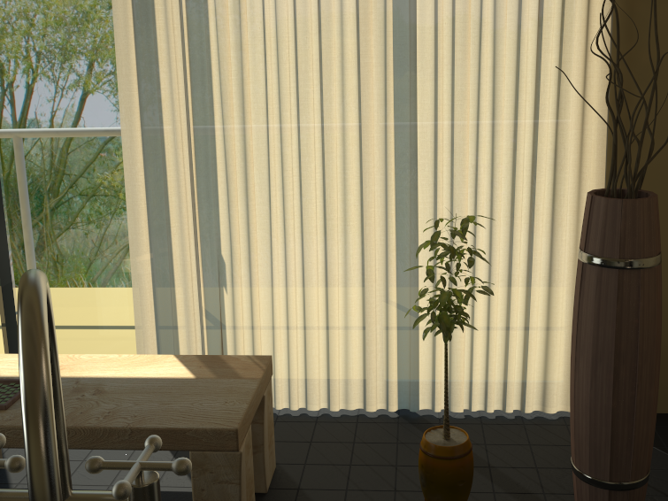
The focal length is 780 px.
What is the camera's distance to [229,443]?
6.95 ft

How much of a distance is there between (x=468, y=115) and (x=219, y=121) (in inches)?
35.2

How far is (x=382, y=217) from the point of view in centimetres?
286

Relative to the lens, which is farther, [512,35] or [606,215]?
[512,35]

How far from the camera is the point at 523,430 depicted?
2881mm

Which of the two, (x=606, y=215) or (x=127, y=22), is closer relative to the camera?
(x=606, y=215)

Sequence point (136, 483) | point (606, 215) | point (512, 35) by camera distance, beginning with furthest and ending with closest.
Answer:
1. point (512, 35)
2. point (606, 215)
3. point (136, 483)

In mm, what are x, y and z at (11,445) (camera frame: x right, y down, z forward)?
(-873, 527, 2186)

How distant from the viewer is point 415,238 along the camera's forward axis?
9.35ft

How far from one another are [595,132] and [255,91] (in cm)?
121

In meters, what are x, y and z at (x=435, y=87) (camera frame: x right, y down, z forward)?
(0.36, -0.57, 2.71)

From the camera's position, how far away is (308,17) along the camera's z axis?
8.84ft

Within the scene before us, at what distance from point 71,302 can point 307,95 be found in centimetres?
136

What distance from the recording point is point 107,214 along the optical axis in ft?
10.4

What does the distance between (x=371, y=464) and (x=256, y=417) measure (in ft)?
1.55

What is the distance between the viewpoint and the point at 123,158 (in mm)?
2902

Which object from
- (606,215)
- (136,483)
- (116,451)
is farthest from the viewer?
(116,451)

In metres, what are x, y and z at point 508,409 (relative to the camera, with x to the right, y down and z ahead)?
(0.66, 0.60, 2.98)

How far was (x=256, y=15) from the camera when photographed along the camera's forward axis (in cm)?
273

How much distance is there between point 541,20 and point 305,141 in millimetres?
915

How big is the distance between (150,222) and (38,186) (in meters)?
0.57

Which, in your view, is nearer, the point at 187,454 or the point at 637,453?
the point at 637,453

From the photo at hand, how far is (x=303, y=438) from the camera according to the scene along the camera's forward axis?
2.89 metres
